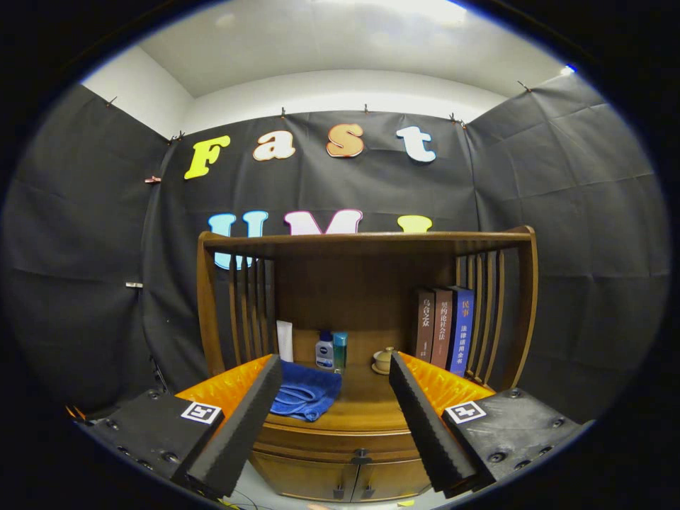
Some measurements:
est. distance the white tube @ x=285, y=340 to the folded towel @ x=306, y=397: 24.3 centimeters
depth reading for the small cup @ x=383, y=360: 53.5 centimeters
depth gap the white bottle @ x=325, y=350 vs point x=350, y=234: 28.2 centimeters
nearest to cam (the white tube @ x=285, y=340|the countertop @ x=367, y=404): The countertop
